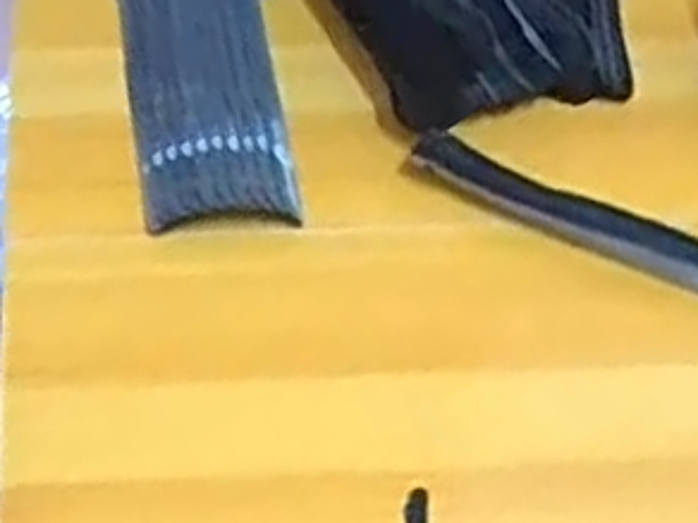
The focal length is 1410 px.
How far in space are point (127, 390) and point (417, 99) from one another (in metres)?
0.207

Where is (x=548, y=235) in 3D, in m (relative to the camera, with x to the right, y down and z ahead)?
(0.088, -0.012, 0.639)

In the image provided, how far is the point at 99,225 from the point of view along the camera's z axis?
63.0 centimetres

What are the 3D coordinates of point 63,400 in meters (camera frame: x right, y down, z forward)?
(-0.115, 0.056, 0.565)

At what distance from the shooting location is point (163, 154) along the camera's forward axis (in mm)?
648

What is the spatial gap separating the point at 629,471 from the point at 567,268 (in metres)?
0.100

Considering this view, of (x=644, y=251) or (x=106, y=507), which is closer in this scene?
(x=106, y=507)

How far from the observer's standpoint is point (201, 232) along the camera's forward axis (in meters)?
0.630

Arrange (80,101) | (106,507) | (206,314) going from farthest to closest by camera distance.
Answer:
1. (80,101)
2. (206,314)
3. (106,507)

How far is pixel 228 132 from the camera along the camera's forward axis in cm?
65.5

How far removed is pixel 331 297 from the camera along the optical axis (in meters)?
0.623

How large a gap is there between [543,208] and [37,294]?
227 millimetres

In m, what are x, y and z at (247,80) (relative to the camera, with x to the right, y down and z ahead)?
(-0.050, -0.089, 0.689)

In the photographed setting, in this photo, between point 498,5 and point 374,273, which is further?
point 498,5

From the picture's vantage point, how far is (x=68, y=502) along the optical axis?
527 millimetres

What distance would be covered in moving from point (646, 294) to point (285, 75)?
211 mm

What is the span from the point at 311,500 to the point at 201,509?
42mm

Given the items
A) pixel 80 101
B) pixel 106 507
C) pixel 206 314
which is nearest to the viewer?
pixel 106 507

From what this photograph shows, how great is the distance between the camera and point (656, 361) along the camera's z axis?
24.76 inches

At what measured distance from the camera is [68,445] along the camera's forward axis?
551 millimetres

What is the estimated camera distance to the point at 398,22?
2.226ft

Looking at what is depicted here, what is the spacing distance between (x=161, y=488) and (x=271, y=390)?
7.3cm
